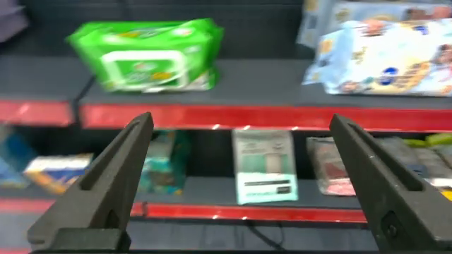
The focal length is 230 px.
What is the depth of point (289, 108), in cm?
38.1
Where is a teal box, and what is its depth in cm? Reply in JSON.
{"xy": [162, 180], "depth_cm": 62.8}
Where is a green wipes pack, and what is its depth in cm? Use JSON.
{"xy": [145, 56], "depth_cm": 33.9}
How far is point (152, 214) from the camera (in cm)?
67.6
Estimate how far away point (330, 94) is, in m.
0.393
